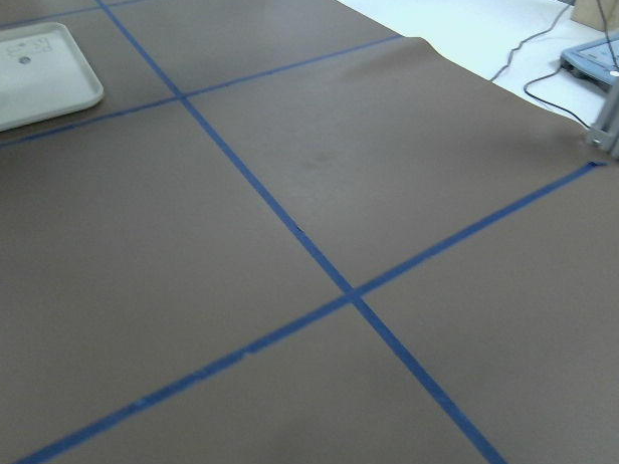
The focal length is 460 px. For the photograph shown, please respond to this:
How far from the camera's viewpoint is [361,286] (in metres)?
0.408

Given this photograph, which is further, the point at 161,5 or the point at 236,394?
the point at 161,5

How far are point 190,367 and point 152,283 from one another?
0.307ft

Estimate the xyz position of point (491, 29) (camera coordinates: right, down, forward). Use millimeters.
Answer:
(426, -473, 1082)

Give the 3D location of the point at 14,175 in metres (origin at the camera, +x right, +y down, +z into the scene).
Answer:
(-0.329, -0.063, 0.514)

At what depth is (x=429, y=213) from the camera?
476 mm

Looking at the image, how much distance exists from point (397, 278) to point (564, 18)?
1063mm

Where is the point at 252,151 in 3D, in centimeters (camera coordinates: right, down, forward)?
(-6.7, -9.6, 55.1)

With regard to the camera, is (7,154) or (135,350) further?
(7,154)

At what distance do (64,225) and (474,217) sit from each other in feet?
1.344

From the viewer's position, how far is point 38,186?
500mm

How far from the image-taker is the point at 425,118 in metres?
0.604

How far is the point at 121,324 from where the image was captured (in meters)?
0.378

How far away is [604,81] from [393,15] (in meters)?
0.507

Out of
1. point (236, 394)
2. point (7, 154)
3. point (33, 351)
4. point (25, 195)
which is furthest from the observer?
point (7, 154)

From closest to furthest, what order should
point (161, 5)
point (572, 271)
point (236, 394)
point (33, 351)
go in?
point (236, 394) < point (33, 351) < point (572, 271) < point (161, 5)

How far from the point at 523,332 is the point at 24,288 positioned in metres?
0.422

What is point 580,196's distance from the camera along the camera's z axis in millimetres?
495

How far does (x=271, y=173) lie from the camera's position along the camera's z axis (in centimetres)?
52.0

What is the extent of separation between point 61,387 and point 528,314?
0.369 meters

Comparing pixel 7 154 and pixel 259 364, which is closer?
pixel 259 364

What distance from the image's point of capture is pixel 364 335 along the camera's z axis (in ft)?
1.220

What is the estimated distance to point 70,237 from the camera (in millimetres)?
447
